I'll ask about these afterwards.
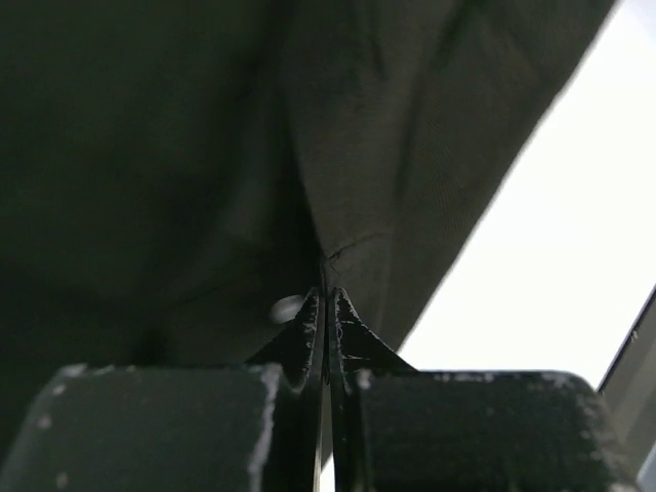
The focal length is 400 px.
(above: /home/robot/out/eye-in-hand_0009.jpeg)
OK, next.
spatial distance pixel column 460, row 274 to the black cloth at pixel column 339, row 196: 102 mm
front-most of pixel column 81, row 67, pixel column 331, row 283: Pixel column 81, row 67
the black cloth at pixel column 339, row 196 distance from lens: 185 mm
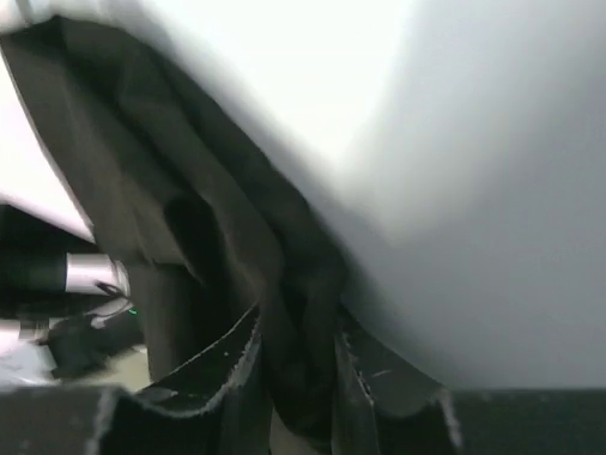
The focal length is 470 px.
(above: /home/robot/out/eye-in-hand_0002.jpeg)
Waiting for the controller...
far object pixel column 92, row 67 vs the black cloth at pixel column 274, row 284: Pixel column 92, row 67
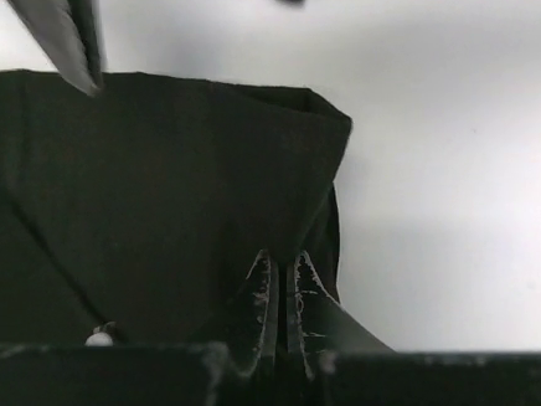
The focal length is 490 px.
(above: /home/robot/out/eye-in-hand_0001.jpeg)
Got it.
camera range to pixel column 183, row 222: 193 mm
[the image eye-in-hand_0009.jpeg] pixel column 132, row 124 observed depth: 148 mm
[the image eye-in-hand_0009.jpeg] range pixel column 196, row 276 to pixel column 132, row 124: 63 mm
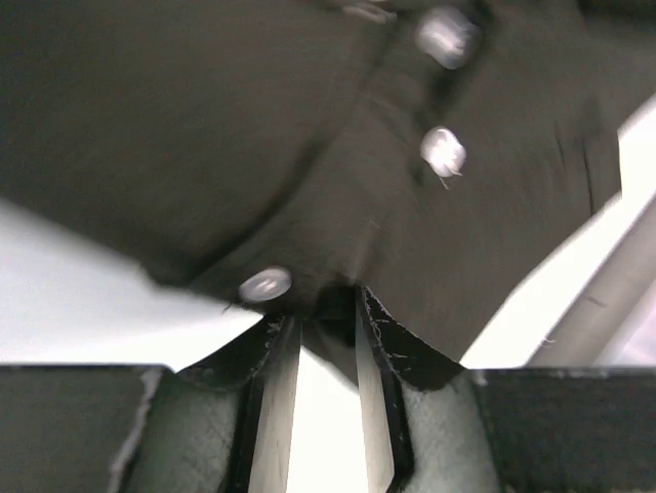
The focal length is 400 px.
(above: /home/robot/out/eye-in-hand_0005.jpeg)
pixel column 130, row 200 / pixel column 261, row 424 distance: 81 mm
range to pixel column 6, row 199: 101 mm
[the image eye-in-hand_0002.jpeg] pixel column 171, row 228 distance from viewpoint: 172 mm
